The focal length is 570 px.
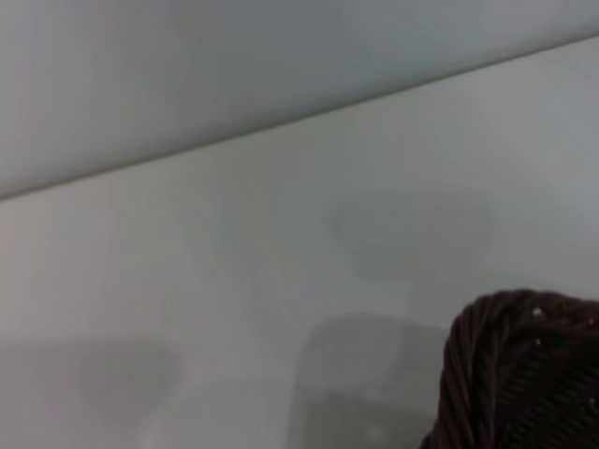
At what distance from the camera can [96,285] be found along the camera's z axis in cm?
29.2

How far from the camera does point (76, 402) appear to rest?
0.262 meters

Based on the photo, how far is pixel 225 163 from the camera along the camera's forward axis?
0.352 meters

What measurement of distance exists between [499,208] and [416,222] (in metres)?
0.059

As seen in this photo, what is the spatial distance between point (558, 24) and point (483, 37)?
0.077m

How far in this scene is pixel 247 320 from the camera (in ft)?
0.977

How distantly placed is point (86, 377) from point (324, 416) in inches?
4.47

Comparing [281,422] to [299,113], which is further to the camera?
[299,113]

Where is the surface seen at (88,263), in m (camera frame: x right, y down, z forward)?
(-0.106, 0.019, 0.298)

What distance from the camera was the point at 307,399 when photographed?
0.919 feet

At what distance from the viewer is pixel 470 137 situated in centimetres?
40.4

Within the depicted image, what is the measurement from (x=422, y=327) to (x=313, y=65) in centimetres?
17.3

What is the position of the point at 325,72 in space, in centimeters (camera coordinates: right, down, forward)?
(2.1, -10.0, 36.9)

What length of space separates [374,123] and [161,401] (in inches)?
9.19

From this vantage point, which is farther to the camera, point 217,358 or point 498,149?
point 498,149

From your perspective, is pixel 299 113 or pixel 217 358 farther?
pixel 299 113

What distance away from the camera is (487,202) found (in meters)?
0.371

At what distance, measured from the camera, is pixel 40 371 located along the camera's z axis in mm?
266

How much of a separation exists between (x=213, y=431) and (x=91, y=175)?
0.163 m

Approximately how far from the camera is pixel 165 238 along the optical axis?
0.314 meters

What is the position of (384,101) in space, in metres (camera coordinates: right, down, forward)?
(0.065, -0.091, 0.412)
